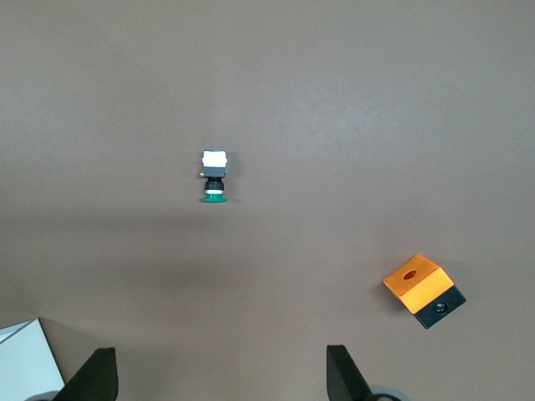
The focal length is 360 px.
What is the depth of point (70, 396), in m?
0.114
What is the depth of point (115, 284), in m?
0.606
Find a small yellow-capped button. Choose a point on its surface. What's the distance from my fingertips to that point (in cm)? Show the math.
Where the fingertips would meet: at (222, 352), depth ≈ 16.4 cm
Small yellow-capped button: at (421, 280), depth ≈ 51.1 cm
Forward = object depth − fingertip depth = 51.1 − 16.4 = 34.7 cm
Right of the fingertips ≈ 26.3 cm
Down from the fingertips ≈ 2.4 cm
Distance = √(forward² + right² + down²) = √(34.7² + 26.3² + 2.4²) = 43.6 cm
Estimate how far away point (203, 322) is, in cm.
61.1
